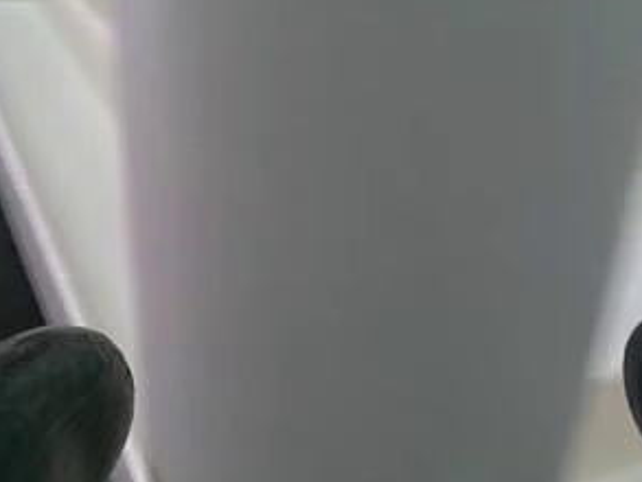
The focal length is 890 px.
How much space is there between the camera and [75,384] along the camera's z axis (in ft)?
0.261

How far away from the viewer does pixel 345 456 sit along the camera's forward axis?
7.6 cm

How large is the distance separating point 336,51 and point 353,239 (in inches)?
0.55

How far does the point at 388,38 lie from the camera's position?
0.061 meters

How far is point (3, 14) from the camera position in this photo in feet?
1.207

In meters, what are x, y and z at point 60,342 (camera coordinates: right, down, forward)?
(-0.025, 0.010, 0.083)

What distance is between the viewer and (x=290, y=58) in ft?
0.206

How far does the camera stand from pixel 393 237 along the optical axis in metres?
0.067

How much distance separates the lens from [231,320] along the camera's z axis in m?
0.075

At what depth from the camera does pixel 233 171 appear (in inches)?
2.68

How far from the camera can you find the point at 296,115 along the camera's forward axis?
64mm

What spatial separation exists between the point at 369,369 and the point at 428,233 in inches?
0.52

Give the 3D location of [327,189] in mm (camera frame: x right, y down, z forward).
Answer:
(0, -4, 65)

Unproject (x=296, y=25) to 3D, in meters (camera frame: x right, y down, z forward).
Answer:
(-0.002, -0.015, 0.062)
